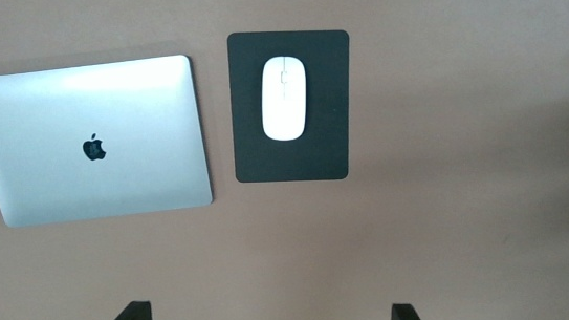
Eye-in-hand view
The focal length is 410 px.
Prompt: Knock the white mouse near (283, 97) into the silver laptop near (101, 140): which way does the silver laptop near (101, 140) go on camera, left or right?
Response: left

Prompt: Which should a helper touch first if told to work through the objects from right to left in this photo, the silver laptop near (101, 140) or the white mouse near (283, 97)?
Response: the white mouse

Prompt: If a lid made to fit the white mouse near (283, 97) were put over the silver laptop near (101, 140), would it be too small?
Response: yes

